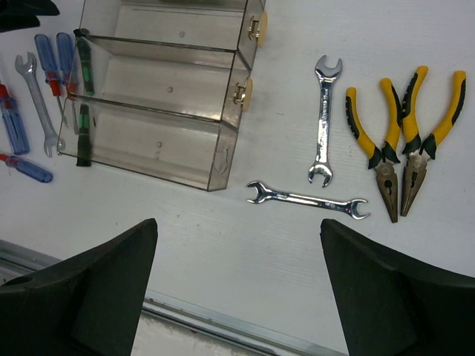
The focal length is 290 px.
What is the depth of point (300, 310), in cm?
35.6
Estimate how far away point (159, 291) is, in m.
0.408
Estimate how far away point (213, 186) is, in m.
0.333
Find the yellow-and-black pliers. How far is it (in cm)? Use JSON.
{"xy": [383, 159], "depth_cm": 32.6}
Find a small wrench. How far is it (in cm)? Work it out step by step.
Position in the image: (27, 70)
Edge pixels: (25, 63), (54, 146)
Span in the image = sqrt((54 - 25)^2 + (146 - 63)^2) = 88 px
Real span ≈ 14.6 cm
Distance = focal length * real span / span in the image = 290 * 14.6 / 88 = 48.1 cm
